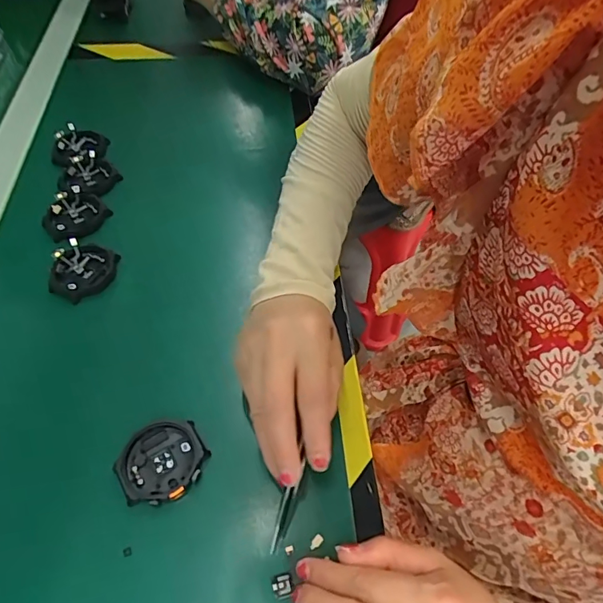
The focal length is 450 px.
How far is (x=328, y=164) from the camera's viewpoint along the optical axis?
359mm

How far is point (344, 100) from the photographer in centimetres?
35.5

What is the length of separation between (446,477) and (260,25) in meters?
0.496

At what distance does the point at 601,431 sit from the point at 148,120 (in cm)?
60.1

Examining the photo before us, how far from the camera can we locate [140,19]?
570 millimetres

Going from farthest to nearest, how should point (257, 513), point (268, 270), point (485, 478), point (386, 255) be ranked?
1. point (386, 255)
2. point (485, 478)
3. point (268, 270)
4. point (257, 513)

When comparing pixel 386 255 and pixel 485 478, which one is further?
pixel 386 255

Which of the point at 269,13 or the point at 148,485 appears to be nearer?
the point at 148,485

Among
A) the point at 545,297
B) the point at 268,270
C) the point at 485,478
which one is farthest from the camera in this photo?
the point at 485,478

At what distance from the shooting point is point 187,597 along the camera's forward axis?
246 mm

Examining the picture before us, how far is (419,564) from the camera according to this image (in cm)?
24.4

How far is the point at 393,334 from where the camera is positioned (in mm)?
1137

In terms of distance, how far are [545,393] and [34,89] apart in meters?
0.642

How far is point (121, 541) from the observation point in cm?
26.3

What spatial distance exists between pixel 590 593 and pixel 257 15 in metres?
0.610

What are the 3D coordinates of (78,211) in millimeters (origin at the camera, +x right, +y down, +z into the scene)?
(-201, -81, 407)

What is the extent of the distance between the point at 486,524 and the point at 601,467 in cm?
16.8

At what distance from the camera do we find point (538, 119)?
0.668 ft

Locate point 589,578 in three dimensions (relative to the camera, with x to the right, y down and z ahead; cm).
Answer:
(20.8, 20.0, 32.6)

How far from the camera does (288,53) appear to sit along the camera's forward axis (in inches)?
19.19

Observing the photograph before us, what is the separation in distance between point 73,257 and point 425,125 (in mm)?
299

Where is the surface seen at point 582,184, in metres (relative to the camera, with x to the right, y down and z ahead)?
(0.128, -0.053, 0.205)

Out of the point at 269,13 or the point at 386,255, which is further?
the point at 386,255
